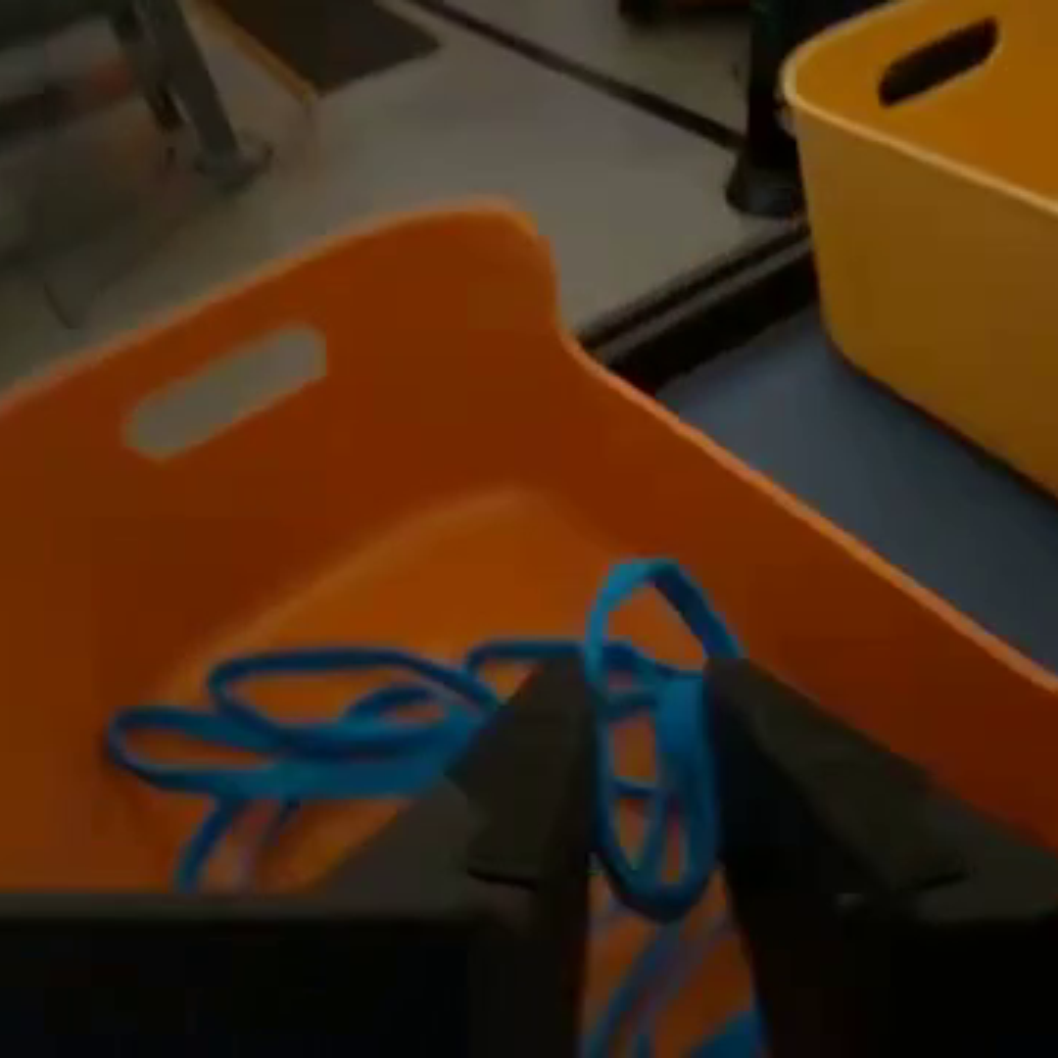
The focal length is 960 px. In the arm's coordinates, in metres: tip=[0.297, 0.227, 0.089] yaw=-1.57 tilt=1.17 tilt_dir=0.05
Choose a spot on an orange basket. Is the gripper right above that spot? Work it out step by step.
Orange basket: at (439, 471)
Going straight down, the gripper lands at: (683, 996)
Error right in the image ≈ -0.051 m
Error up in the image ≈ 0.125 m
Image right, in the arm's axes = (cos(yaw), sin(yaw)) = (cos(-1.57), sin(-1.57)) = (0.001, -1.000)
Image up, in the arm's axes = (-sin(yaw), cos(yaw)) = (1.000, 0.001)
Move = error right × image right + error up × image up = -0.051 × (0.001, -1.000) + 0.125 × (1.000, 0.001) = (0.125, 0.051) m
New position = tip + move = (0.297, 0.227) + (0.125, 0.051) = (0.422, 0.278) m
Distance to move = √(0.125² + 0.051²) = 0.135 m
Lined up (within 0.02 m)? 0.135 ≥ 0.02, so no
